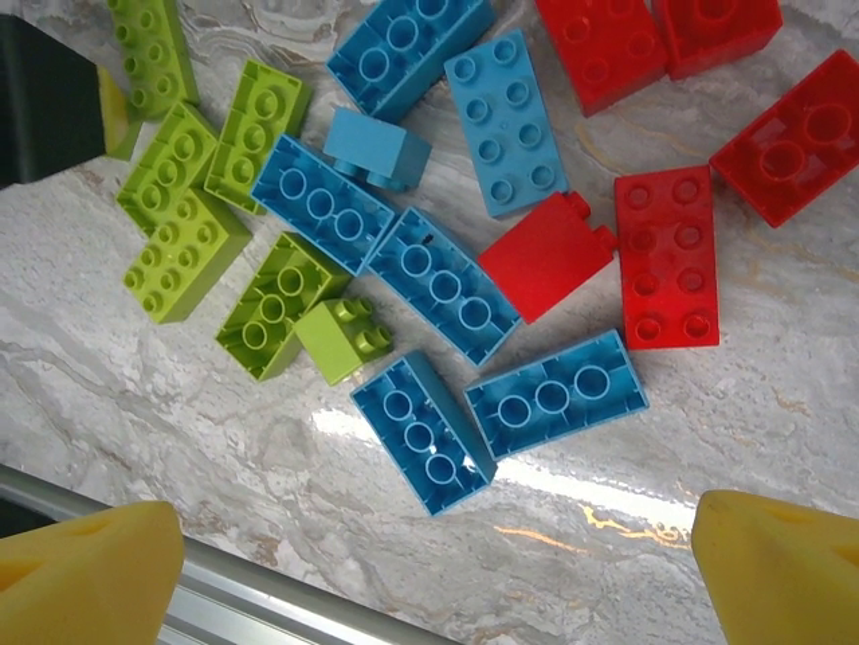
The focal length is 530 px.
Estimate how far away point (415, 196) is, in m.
0.23
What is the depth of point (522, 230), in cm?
18.9
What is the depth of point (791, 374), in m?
0.20
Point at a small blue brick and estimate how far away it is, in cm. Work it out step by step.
Location: (493, 81)
Endpoints: (464, 136), (545, 111)
Size in pixels = sqrt((545 - 464)^2 + (136 - 111)^2) = 85 px
Actual size ≈ 3.2 cm
Depth = focal length * actual size / size in pixels = 530 * 3.2 / 85 = 20.0 cm
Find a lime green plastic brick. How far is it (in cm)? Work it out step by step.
Location: (270, 101)
Endpoints: (234, 205), (281, 72)
Size in pixels = sqrt((281 - 234)^2 + (205 - 72)^2) = 141 px
Actual size ≈ 6.5 cm
Depth = focal length * actual size / size in pixels = 530 * 6.5 / 141 = 24.4 cm
